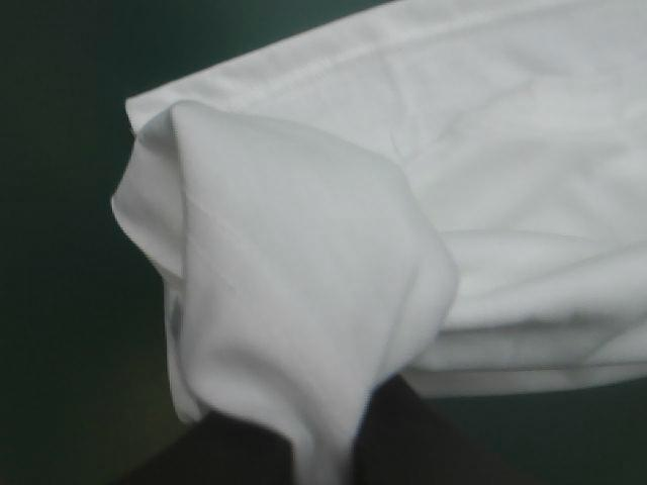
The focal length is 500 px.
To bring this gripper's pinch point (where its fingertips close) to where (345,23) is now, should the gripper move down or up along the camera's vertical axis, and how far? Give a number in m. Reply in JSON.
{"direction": "up", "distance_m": 0.122}

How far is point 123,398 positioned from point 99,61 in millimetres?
159

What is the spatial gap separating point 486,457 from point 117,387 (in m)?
0.208

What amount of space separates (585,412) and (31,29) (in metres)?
0.311

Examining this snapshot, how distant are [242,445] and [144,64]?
214 millimetres

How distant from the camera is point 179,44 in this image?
23.9 centimetres

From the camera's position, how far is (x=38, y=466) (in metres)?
0.232

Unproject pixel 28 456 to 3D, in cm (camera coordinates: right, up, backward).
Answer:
(-13.4, -11.0, -23.3)

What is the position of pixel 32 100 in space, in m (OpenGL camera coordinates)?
(-0.138, 0.057, -0.243)

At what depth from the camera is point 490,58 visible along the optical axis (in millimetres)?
227

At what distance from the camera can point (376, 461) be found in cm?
6.3

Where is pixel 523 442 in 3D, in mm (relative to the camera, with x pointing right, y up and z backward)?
(89, -98, -220)

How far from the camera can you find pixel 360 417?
74mm

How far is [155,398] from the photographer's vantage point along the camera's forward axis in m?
0.231

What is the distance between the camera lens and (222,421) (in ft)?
0.241

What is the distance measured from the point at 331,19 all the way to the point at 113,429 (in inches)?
8.47

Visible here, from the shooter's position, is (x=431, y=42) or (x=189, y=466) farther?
(x=431, y=42)

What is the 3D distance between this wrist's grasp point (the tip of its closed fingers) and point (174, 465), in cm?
6.1

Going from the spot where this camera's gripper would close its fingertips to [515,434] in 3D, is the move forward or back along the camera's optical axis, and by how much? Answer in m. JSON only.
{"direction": "forward", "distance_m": 0.100}

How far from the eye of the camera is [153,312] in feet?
0.763

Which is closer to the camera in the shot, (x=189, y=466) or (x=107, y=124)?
(x=189, y=466)

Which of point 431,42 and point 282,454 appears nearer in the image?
point 282,454

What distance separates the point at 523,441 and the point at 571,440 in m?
0.020

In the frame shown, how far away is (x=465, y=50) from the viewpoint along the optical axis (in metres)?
0.229

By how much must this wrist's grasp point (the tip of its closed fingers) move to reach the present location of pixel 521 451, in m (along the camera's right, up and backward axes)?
(0.086, -0.070, -0.100)
